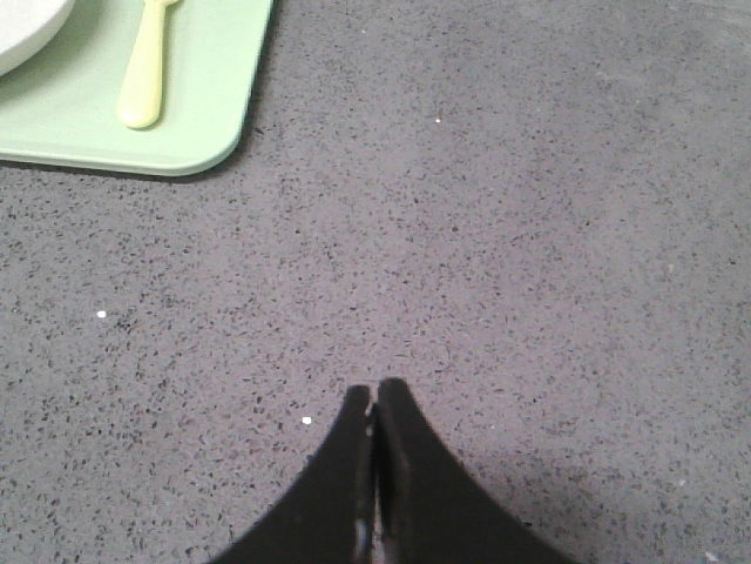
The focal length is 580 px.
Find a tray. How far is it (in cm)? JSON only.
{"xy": [59, 100], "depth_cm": 32.9}
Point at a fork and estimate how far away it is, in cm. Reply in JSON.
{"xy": [139, 105], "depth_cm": 32.6}
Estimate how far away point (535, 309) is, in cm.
28.3
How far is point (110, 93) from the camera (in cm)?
33.6
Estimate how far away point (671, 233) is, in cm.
31.5
